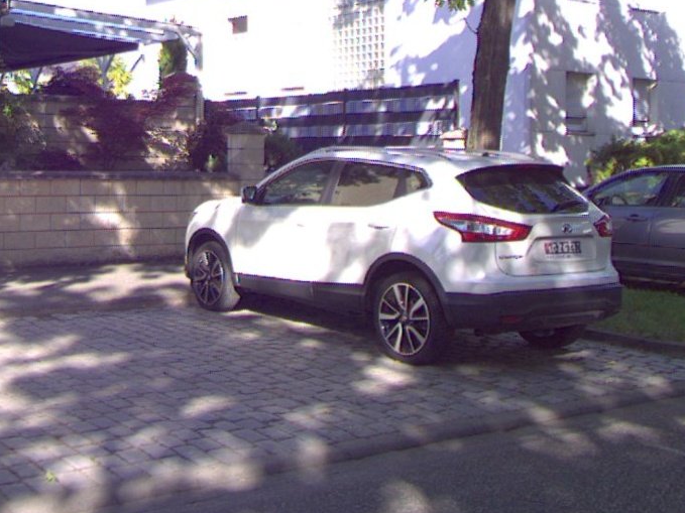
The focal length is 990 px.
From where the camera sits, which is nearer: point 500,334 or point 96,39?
point 500,334

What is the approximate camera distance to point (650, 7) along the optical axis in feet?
81.4

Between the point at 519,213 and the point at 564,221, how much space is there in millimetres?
442

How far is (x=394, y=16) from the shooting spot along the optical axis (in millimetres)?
23880

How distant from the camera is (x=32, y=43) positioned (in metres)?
16.4

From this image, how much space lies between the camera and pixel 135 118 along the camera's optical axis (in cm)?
1423

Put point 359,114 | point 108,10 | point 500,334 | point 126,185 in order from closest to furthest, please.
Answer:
point 500,334 < point 126,185 < point 108,10 < point 359,114

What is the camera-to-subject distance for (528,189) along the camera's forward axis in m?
8.05

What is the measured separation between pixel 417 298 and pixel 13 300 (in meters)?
3.79

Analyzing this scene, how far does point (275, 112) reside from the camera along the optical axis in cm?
1975

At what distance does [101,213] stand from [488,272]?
5.97 metres

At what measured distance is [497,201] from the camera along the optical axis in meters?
7.77

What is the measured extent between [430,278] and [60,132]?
8557 mm

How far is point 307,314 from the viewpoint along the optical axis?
946cm

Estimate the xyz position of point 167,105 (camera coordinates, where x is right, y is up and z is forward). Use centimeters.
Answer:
(-277, 232, 1588)

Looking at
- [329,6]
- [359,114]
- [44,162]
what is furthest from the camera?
[329,6]

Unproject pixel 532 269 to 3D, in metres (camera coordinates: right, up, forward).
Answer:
(1.32, -0.07, 7.80)

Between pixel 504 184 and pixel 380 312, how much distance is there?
4.40ft

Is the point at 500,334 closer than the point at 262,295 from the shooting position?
Yes

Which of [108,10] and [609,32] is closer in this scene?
[108,10]

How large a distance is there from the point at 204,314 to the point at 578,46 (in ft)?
51.8

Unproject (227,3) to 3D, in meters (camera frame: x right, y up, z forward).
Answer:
(-3.22, 7.02, 28.40)

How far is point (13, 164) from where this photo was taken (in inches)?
439
